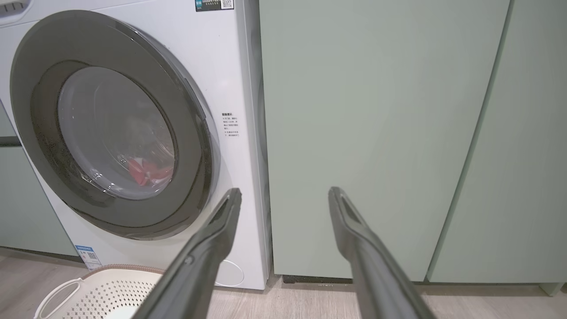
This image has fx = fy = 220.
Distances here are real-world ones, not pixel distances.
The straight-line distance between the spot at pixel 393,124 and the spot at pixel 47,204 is 97.5 centimetres.
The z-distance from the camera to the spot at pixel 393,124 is 43.2 centimetres.
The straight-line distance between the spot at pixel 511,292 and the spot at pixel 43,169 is 138.5 centimetres.
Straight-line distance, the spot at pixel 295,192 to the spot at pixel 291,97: 21.4 centimetres.
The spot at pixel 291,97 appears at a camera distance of 42.6 centimetres.
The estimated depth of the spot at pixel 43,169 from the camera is 50.7 centimetres.
